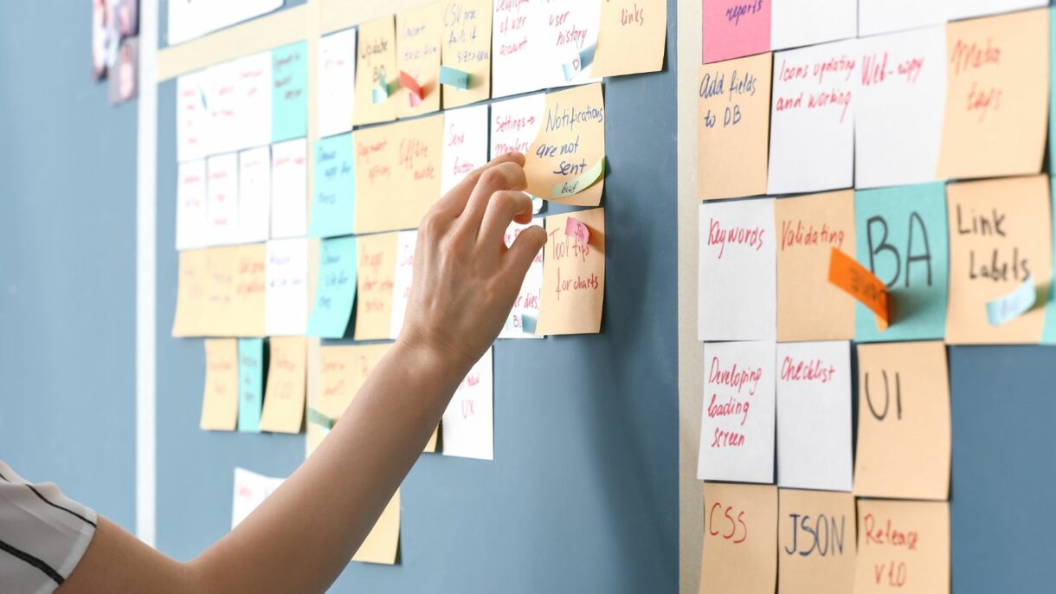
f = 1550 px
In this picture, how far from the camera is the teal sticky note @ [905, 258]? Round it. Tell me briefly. Roughly 29 inches from the viewpoint.
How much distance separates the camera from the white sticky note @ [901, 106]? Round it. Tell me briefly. Depth: 29 inches.
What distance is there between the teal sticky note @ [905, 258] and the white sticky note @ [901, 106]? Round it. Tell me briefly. roughly 3 inches
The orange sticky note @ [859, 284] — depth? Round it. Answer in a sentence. Its depth is about 29 inches.
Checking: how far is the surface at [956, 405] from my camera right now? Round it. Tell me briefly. Close to 29 inches.
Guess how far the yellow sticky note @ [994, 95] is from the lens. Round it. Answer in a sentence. That's 28 inches.
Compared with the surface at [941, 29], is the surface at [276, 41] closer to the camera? No
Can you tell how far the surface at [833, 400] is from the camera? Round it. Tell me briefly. Approximately 30 inches.
